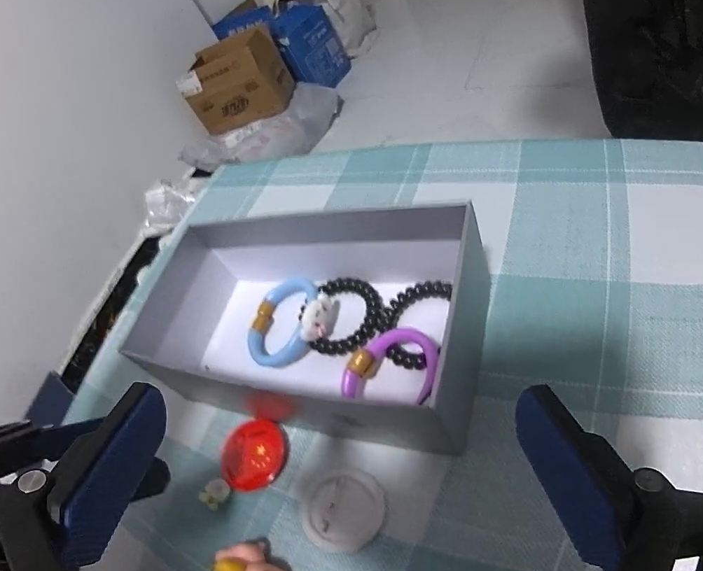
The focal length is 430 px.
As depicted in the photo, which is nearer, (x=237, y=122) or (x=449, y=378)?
(x=449, y=378)

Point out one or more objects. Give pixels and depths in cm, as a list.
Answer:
- loose badges [255, 453]: 21.3 cm
- checked tablecloth [575, 213]: 23.0 cm
- box [318, 226]: 22.9 cm

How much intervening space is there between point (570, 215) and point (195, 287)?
240mm

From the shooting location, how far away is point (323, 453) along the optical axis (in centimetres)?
20.7

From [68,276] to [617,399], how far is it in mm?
1159

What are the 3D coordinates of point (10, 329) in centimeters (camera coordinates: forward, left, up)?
(81.7, 83.6, -12.2)

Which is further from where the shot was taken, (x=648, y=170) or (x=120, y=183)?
(x=120, y=183)

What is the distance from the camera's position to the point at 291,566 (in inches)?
6.85

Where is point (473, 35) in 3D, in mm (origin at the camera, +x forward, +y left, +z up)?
(1270, -429, 859)

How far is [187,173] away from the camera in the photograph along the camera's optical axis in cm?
121.0

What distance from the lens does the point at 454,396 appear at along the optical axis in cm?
15.7

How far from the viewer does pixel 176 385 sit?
23.3 centimetres

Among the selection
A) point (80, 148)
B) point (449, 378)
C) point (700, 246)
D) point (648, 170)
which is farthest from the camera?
point (80, 148)

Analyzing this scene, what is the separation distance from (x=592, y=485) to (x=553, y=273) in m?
0.17

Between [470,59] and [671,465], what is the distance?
1319 mm

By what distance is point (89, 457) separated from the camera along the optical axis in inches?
2.74

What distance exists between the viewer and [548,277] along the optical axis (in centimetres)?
21.4

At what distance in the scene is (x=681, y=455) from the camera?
13.3 centimetres
